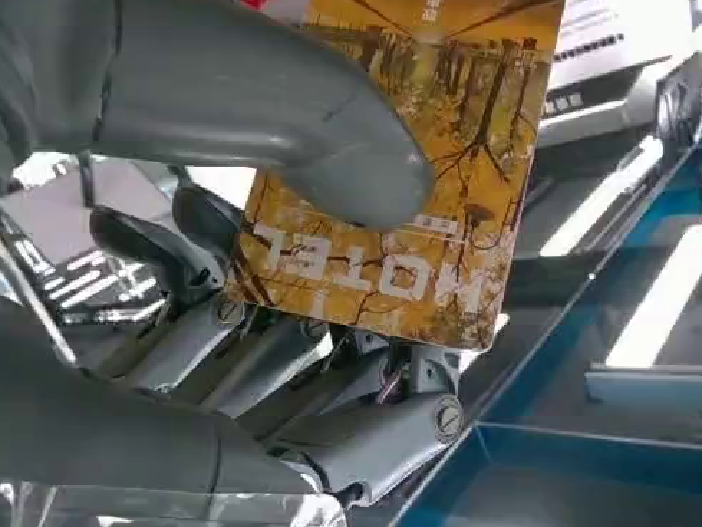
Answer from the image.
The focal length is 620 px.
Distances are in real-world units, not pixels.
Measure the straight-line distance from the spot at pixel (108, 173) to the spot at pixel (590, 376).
about 1.99 m
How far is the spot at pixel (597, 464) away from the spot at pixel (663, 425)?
about 0.41 m
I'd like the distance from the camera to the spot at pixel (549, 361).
about 2.80 m
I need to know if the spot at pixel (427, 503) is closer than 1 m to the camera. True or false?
false
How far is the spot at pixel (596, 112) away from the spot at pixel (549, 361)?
about 3.97 m
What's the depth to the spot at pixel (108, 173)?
about 1.52 m
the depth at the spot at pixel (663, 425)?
about 2.35 m
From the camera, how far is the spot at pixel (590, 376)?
about 2.52 m
